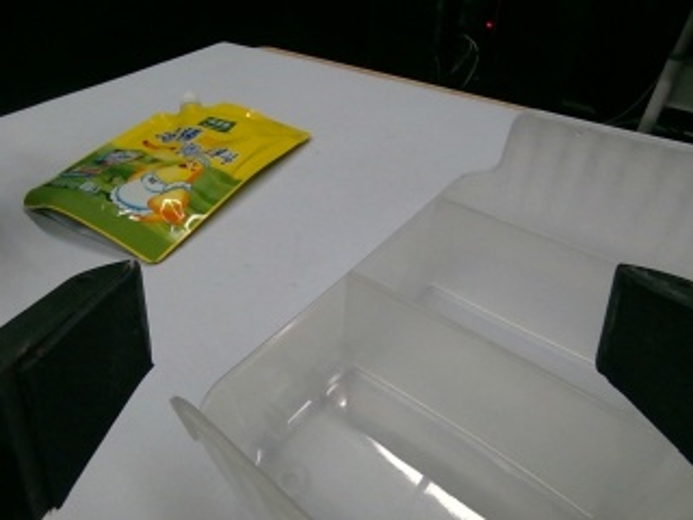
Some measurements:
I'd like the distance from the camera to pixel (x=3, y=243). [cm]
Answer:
32.3 cm, roughly.
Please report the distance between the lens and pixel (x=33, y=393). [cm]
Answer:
5.8 cm, roughly.
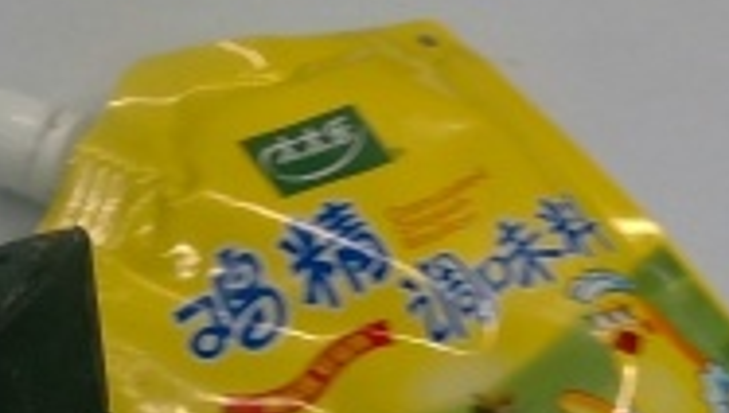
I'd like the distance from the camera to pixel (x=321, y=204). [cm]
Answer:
19.2 cm, roughly.
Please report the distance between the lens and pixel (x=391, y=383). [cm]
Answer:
17.0 cm, roughly.
